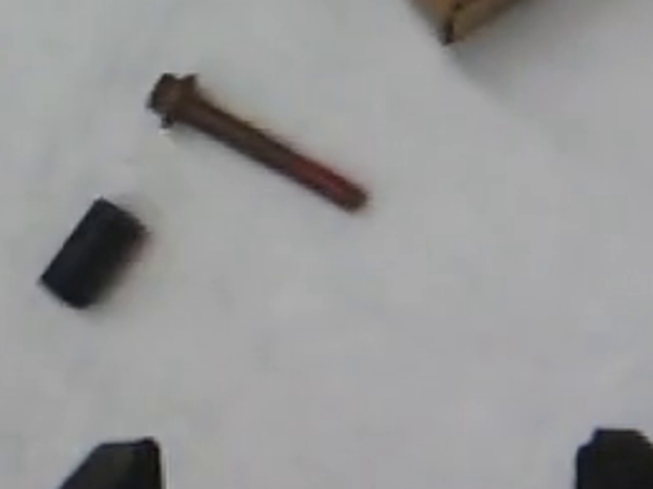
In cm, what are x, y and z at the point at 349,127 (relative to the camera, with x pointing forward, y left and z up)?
(32.7, -0.6, 3.1)

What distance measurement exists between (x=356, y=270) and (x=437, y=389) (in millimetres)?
37

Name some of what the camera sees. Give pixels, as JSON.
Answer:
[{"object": "bolt", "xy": [258, 142]}]

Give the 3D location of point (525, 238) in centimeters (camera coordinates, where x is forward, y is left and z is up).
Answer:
(32.3, -5.2, 0.2)

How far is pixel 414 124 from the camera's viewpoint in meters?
0.33

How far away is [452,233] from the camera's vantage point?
1.065 ft

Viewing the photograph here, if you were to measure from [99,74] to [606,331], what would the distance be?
149 mm

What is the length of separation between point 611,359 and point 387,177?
7.4 cm

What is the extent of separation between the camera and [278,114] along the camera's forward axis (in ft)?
1.08

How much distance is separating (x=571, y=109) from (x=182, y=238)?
107 millimetres

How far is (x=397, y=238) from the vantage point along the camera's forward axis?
326 mm

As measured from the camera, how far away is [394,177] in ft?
1.07

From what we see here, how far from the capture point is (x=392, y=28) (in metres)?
0.33

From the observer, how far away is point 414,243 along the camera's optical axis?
0.33m

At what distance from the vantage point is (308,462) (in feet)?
1.07
